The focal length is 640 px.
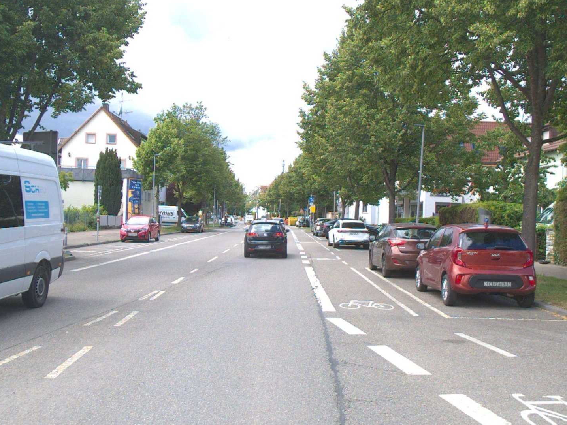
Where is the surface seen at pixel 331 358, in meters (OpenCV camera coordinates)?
(0.54, 1.58, 7.24)

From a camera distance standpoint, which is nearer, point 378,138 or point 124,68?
point 124,68

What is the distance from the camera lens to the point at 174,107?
220ft

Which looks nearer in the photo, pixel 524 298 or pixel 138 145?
pixel 524 298

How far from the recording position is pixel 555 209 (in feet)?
72.0

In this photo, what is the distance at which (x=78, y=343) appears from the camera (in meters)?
7.78

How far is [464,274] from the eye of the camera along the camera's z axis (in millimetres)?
11765

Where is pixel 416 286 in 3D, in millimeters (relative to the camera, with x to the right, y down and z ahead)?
(3159, 1682, 15346)

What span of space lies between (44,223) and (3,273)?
1681 millimetres

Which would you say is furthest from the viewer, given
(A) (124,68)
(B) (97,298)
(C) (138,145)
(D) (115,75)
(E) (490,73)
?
(C) (138,145)

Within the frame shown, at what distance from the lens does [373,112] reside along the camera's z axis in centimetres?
3285

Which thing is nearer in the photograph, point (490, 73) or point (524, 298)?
point (524, 298)

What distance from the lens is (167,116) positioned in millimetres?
66217

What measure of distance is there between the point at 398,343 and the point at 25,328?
5149 mm

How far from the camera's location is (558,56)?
38.6 ft

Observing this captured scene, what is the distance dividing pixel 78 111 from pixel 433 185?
62.1 ft

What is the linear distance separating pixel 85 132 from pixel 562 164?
5083cm

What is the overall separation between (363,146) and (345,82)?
3818 mm

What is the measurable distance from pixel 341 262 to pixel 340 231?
9.81 metres

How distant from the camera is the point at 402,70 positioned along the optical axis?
16.0m

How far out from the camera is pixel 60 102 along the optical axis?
67.7 feet

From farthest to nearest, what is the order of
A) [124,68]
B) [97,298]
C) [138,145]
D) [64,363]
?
1. [138,145]
2. [124,68]
3. [97,298]
4. [64,363]

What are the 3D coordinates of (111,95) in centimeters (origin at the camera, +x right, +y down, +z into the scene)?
(-606, -394, 2227)
